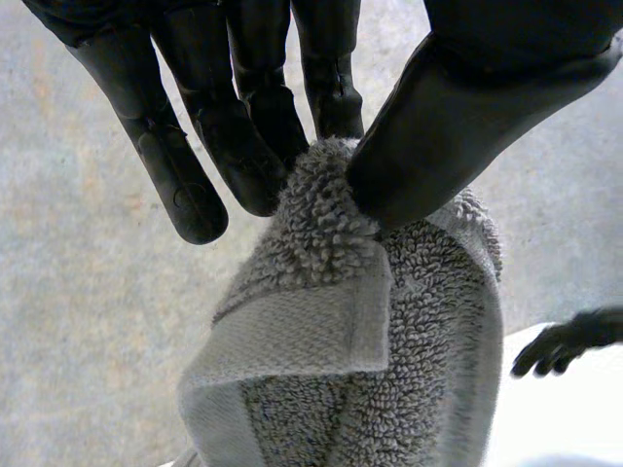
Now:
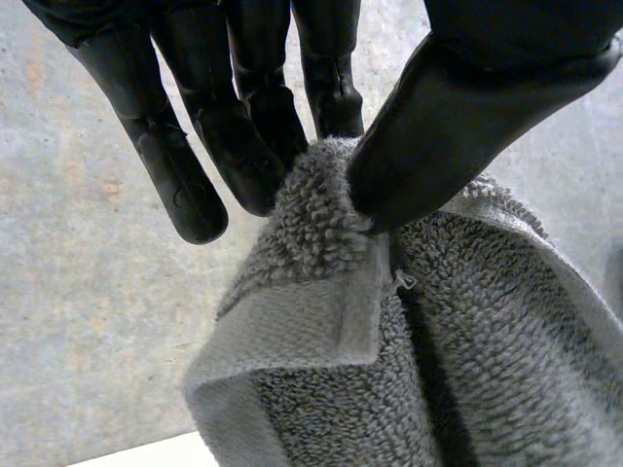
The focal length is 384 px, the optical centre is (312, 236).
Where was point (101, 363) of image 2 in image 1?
[143, 377]
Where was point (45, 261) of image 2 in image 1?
[76, 282]
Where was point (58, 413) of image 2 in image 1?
[108, 431]
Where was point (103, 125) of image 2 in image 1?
[117, 139]
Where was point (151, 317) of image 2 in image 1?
[186, 327]
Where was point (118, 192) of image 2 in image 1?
[139, 205]
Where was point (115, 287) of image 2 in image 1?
[147, 301]
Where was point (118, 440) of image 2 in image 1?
[167, 451]
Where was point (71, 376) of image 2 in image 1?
[115, 393]
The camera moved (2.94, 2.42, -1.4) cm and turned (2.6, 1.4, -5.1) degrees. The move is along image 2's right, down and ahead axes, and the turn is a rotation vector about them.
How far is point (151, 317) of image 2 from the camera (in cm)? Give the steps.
Same point in image 1: (186, 327)
Lens distortion: small
Corrected for the turn = (186, 327) rotated by (-2.6, -1.4, 5.1) degrees = (165, 334)
Parallax in y = 334 - 317 = 17 px
Pixels from centre = 334 - 236 = 98 px
Depth = (focal length * move down - pixels from centre * move ahead) / parallax = (384 * 2.42 - 98 * (-1.4)) / 17 = (929.28 - (-137.2)) / 17 = 1066.48 / 17 = 62.7 cm
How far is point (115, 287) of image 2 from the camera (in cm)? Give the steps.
Same point in image 1: (147, 301)
Lens distortion: small
Corrected for the turn = (147, 301) rotated by (-2.6, -1.4, 5.1) degrees = (128, 304)
Parallax in y = 304 - 287 = 17 px
Pixels from centre = 304 - 236 = 68 px
Depth = (focal length * move down - pixels from centre * move ahead) / parallax = (384 * 2.42 - 68 * (-1.4)) / 17 = (929.28 - (-95.2)) / 17 = 1024.48 / 17 = 60.3 cm
